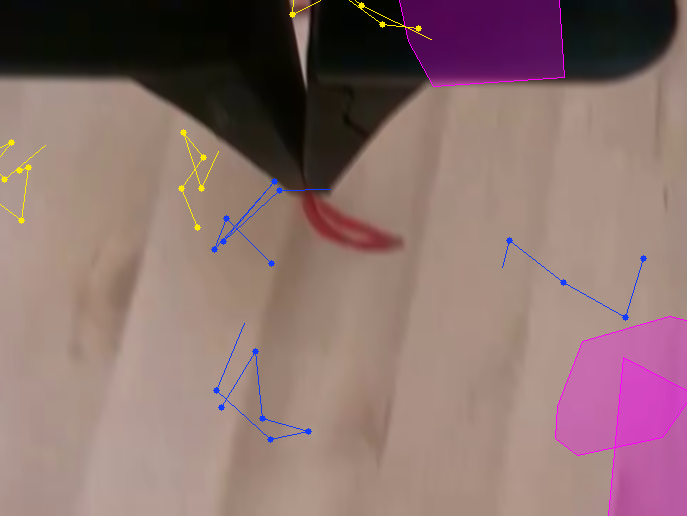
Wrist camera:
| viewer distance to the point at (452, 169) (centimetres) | 17 |
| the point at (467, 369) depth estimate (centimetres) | 16 |
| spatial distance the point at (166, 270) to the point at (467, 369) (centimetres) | 11 |
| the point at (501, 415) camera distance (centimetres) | 17 |
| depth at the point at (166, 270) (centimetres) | 15 |
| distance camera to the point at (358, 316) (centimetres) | 16 |
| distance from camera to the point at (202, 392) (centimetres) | 15 |
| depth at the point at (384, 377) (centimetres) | 16 |
